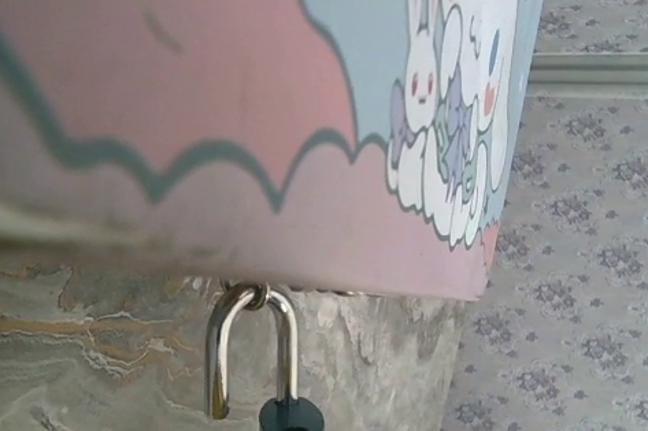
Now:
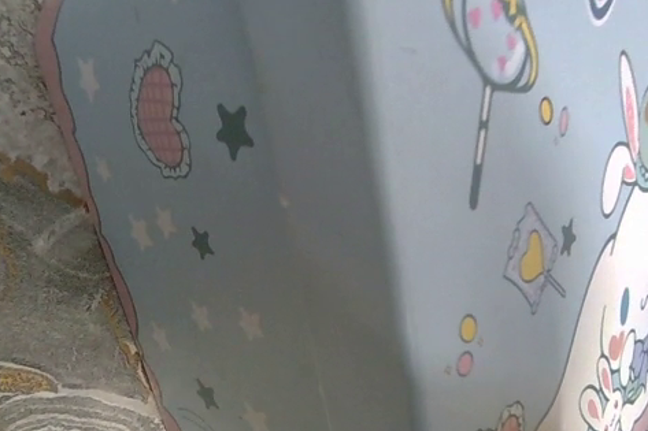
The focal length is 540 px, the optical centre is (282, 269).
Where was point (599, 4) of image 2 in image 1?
out of view
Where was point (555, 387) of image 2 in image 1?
moved
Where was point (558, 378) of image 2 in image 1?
moved
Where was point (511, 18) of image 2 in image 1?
out of view
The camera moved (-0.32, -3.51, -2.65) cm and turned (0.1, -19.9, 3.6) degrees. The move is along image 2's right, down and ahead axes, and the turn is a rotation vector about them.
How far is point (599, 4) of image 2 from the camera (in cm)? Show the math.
Same point in image 1: out of view, so can't triangulate
Estimated depth: about 7.3 cm
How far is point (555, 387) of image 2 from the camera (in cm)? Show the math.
Same point in image 1: it moved, so can't triangulate
Estimated depth: about 8.4 cm
